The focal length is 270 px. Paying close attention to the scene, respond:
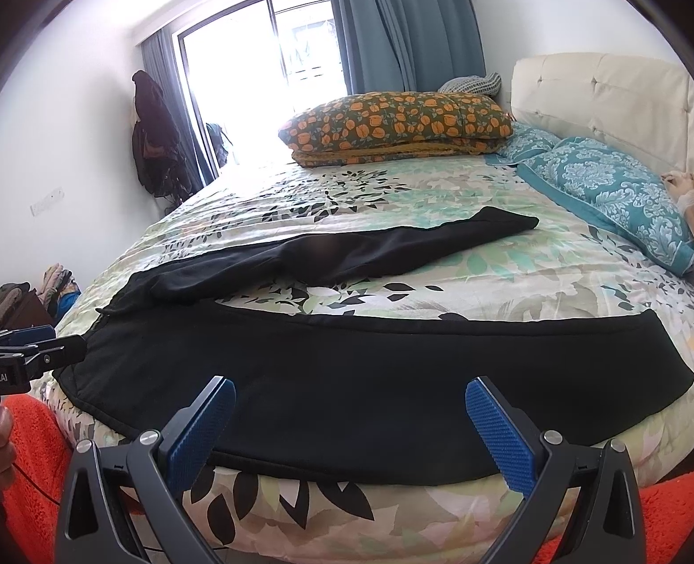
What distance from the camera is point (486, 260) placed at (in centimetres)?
36.4

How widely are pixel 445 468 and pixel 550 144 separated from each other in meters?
1.104

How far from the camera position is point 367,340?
0.262 metres

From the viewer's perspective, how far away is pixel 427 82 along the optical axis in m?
1.815

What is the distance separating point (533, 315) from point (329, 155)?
102.8cm

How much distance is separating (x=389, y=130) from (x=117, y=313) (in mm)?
1029

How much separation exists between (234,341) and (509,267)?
374 millimetres

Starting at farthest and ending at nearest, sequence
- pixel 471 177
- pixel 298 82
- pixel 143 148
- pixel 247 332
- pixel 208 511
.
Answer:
pixel 298 82
pixel 143 148
pixel 471 177
pixel 247 332
pixel 208 511

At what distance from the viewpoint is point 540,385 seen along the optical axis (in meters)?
0.180

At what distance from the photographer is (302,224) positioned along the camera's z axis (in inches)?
23.23

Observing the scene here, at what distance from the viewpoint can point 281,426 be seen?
199mm

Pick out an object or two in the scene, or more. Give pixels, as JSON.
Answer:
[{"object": "cream headboard", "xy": [602, 97]}]

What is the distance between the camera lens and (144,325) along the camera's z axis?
337 millimetres

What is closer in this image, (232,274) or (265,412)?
(265,412)

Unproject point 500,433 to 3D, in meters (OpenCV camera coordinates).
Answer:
(0.053, 0.052, 0.073)

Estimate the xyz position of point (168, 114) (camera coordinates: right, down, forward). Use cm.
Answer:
(-164.4, -158.7, 176.3)

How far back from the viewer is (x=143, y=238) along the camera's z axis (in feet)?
2.776

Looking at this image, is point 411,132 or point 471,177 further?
point 411,132
